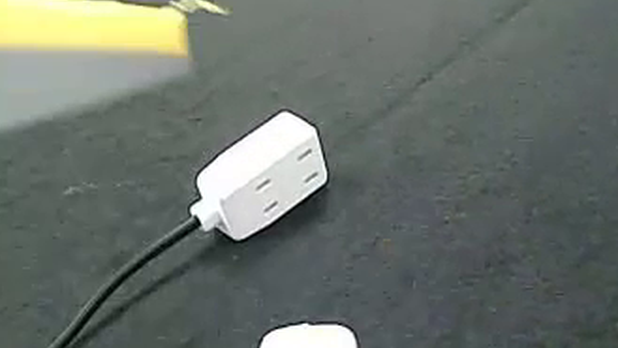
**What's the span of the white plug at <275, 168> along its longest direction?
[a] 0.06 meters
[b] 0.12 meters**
a

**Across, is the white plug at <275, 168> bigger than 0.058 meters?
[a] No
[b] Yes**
a

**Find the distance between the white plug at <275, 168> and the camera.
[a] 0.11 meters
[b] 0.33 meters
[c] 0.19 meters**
b

